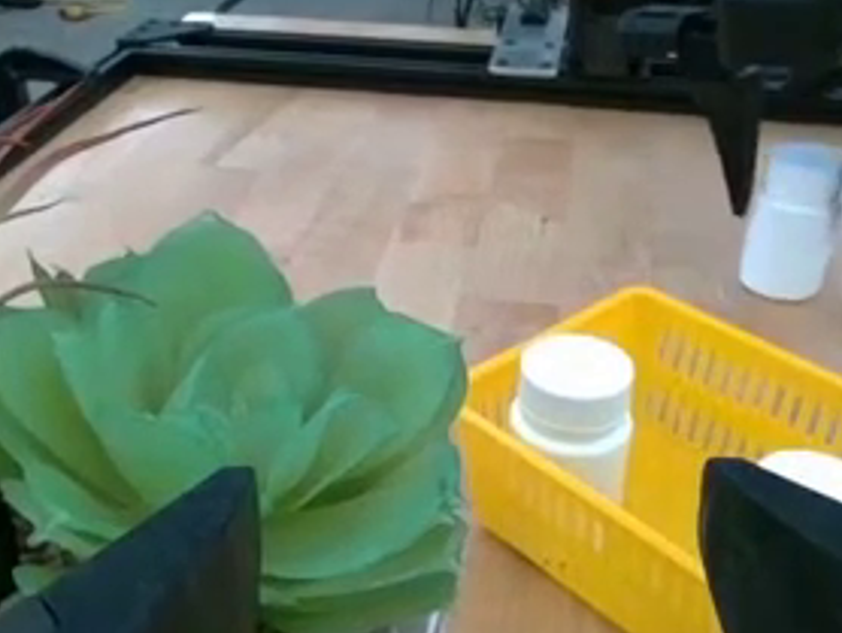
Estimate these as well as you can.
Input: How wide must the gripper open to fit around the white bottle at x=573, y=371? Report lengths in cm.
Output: 3.7
